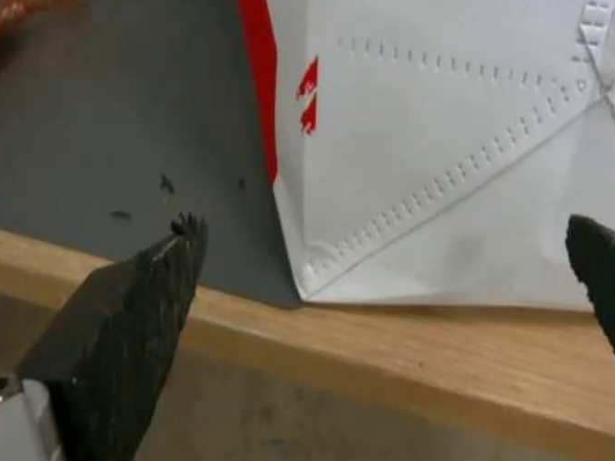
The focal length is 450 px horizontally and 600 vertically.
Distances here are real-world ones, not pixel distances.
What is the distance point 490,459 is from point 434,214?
85.9 centimetres

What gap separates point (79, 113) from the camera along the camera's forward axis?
30.1 centimetres

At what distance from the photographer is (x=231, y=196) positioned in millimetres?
264

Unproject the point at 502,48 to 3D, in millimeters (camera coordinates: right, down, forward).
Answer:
(66, -46, 144)

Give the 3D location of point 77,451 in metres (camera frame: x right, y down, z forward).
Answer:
(-0.040, 0.029, 0.082)

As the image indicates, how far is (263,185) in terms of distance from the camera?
0.269 meters

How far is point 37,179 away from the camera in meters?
0.269

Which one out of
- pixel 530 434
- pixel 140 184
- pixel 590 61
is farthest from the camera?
pixel 140 184

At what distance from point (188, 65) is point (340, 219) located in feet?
0.647

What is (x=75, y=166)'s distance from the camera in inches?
10.84

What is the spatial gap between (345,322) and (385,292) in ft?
0.073

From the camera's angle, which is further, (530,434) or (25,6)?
(25,6)

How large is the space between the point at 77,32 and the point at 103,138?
104 millimetres

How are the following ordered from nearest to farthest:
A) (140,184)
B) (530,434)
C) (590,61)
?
(590,61) → (530,434) → (140,184)

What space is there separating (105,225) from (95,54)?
133 millimetres

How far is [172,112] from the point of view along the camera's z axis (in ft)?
1.000

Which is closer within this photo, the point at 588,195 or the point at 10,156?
the point at 588,195

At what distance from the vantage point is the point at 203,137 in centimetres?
29.3

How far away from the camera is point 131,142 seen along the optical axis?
28.8 cm

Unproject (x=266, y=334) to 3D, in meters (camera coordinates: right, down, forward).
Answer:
(-0.018, 0.036, 0.207)

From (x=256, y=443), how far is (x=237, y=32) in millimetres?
673

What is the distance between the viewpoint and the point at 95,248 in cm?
24.5
